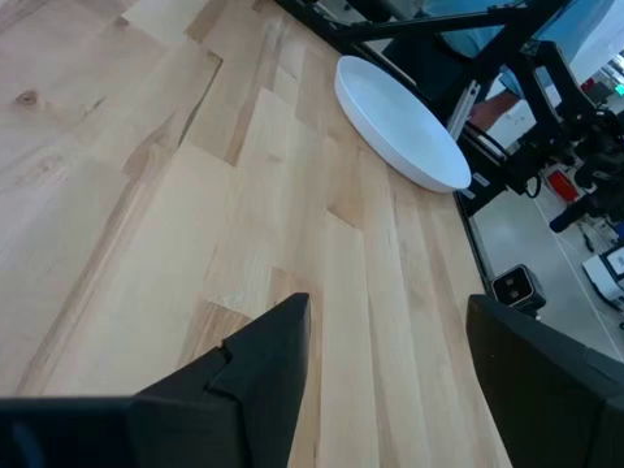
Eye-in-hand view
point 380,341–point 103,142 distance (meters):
0.194
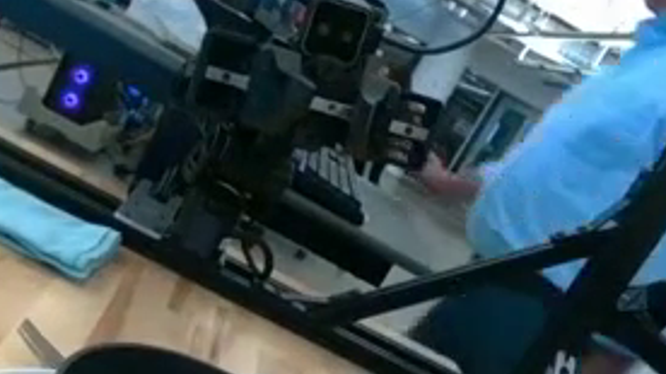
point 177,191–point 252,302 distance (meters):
0.145
